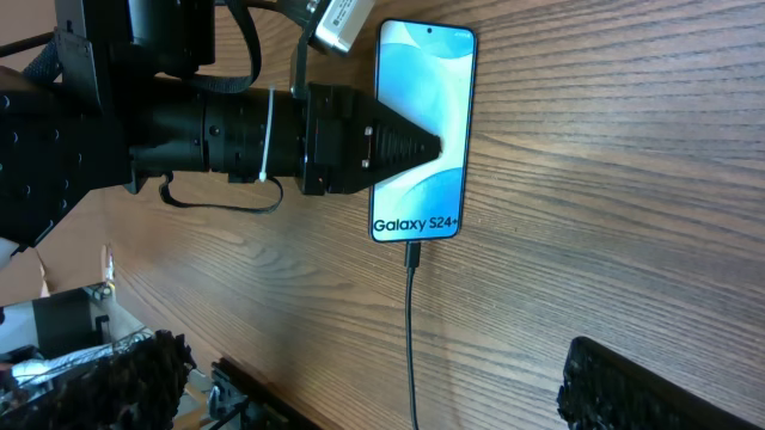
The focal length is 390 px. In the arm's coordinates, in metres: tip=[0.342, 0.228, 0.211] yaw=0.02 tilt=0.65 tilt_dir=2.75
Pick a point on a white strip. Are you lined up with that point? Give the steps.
White strip: pixel (264, 177)
Going straight down, the gripper lands at: (560, 217)
Gap right in the picture ≈ -0.151 m
Gap up in the picture ≈ 0.028 m
Picture right, in the arm's axes = (cos(yaw), sin(yaw)) = (cos(0.02), sin(0.02)) = (1.000, 0.020)
Picture up, in the arm's axes = (-sin(yaw), cos(yaw)) = (-0.020, 1.000)
Move = gap right × picture right + gap up × picture up = -0.151 × (1.000, 0.020) + 0.028 × (-0.020, 1.000) = (-0.152, 0.025) m
Goal = tip + move = (0.342, 0.228) + (-0.152, 0.025) = (0.190, 0.253) m
Length of the move = √((-0.152)² + 0.025²) = 0.154 m
Lined up (within 0.02 m)? 0.154 ≥ 0.02, so no
